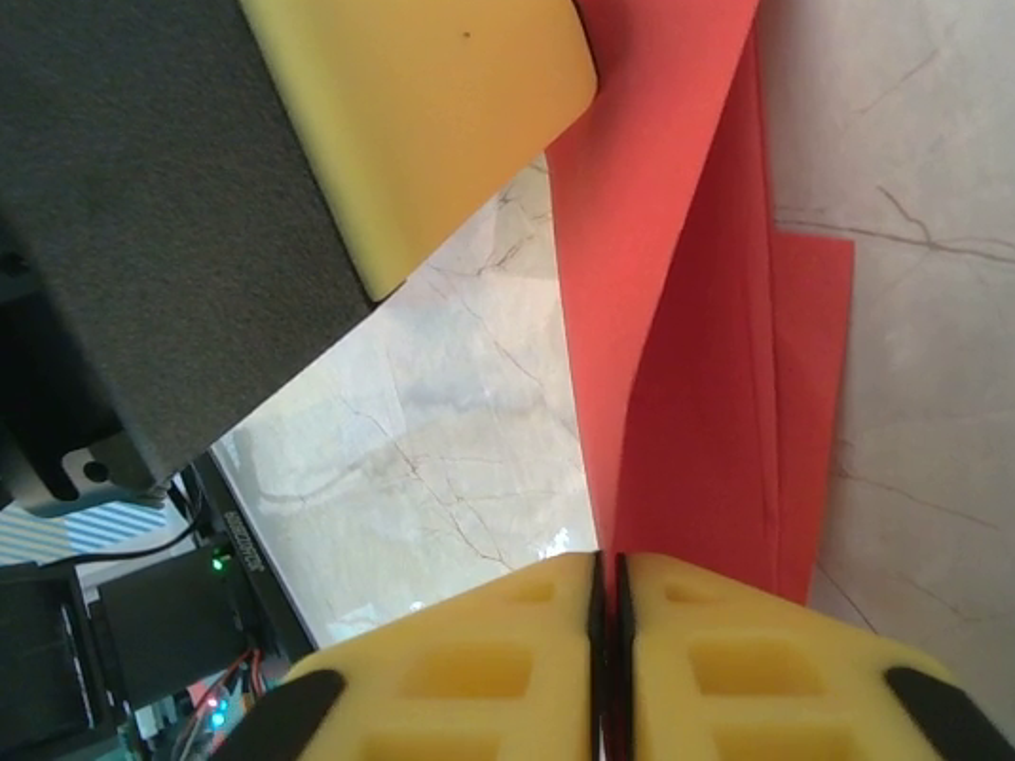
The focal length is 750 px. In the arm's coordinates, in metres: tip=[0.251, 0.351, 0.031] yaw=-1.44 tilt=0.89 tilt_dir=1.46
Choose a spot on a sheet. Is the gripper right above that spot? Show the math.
Sheet: at (693, 135)
Going straight down, the gripper lands at: (692, 544)
Gap right in the picture: about -0.002 m
Gap up in the picture: about 0.055 m
Picture right, in the arm's axes = (cos(yaw), sin(yaw)) = (cos(-1.44), sin(-1.44)) = (0.130, -0.991)
Picture up, in the arm's axes = (-sin(yaw), cos(yaw)) = (0.991, 0.130)
Move = gap right * picture right + gap up * picture up = -0.002 * (0.130, -0.991) + 0.055 * (0.991, 0.130) = (0.054, 0.009) m
New position = tip + move = (0.251, 0.351) + (0.054, 0.009) = (0.305, 0.360) m
Distance to move = sqrt(0.054^2 + 0.009^2) = 0.055 m
Lined up (within 0.02 m)? 0.055 >= 0.02, so no
